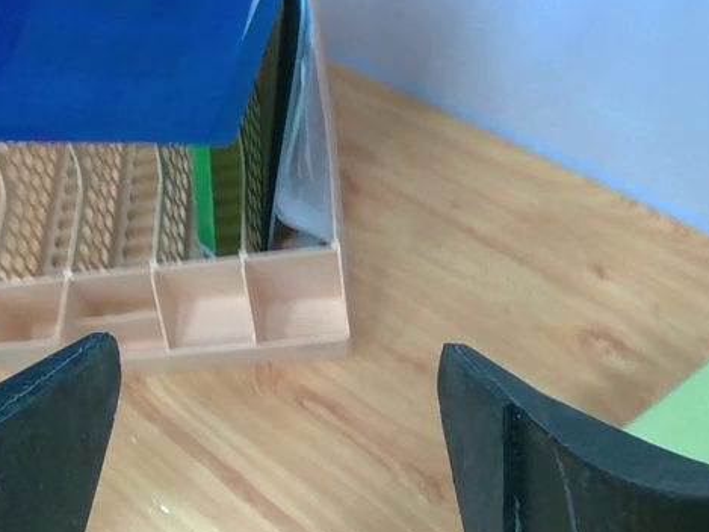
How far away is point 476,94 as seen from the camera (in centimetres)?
68.1

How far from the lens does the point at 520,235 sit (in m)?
0.64

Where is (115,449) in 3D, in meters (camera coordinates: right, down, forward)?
(-0.216, 0.165, 0.566)

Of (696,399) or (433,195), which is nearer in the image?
(696,399)

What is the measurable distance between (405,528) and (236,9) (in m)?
0.41

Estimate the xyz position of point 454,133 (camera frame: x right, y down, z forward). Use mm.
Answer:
(106, -142, 710)

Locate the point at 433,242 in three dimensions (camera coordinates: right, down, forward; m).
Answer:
(0.075, -0.023, 0.645)

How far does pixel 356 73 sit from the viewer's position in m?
0.77

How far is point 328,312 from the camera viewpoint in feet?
2.01

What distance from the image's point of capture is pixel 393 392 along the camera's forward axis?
57.4 cm

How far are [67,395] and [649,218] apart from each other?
62.4cm

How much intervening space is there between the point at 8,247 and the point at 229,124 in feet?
1.32

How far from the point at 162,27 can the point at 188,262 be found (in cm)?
31.6

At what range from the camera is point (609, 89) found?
578mm

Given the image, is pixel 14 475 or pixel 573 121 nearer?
pixel 14 475

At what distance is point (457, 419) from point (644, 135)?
0.54 m

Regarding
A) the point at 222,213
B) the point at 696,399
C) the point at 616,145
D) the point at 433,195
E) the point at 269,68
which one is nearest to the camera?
the point at 696,399

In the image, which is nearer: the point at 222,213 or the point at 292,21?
the point at 292,21

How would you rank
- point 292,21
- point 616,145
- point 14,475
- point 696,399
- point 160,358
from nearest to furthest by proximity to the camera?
point 14,475 < point 696,399 < point 292,21 < point 160,358 < point 616,145

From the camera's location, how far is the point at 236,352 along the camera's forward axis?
1.865 ft

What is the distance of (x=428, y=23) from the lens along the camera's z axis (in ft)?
2.13

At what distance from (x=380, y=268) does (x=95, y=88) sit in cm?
39.8

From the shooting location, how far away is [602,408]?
1.816 feet
